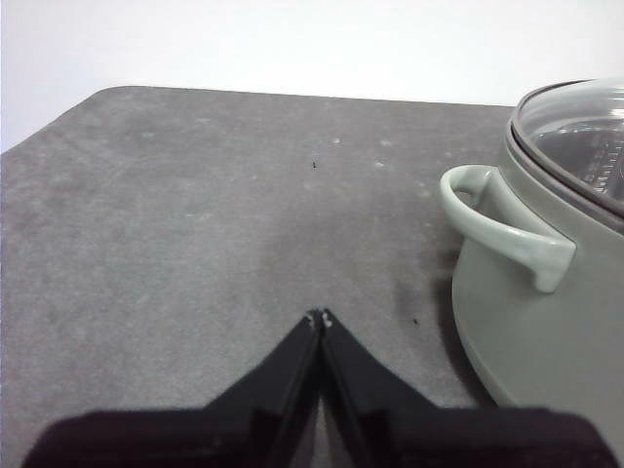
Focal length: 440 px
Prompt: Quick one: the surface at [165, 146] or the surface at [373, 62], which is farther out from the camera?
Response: surface at [373, 62]

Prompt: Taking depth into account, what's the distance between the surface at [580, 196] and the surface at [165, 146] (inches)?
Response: 18.2

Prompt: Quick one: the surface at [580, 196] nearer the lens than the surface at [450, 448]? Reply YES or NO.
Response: NO

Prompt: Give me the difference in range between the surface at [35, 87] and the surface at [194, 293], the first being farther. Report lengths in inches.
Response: 16.1

